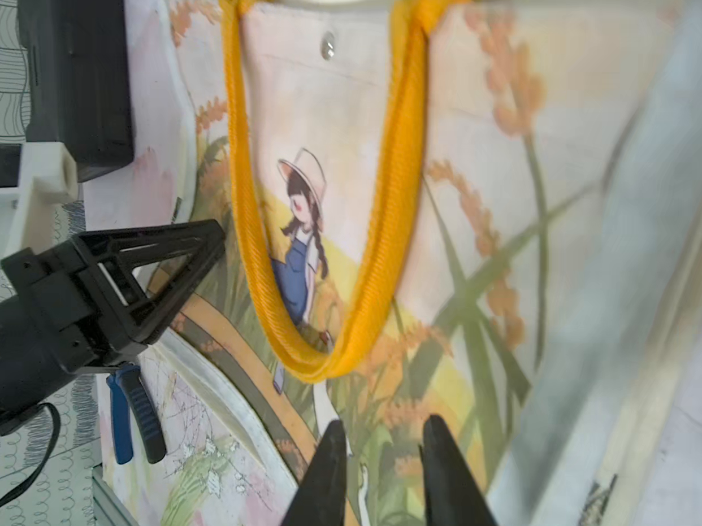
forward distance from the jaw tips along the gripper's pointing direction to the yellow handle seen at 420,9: 2.9 inches
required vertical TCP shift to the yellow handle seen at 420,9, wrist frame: 3.6 inches up
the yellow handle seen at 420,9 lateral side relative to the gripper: right
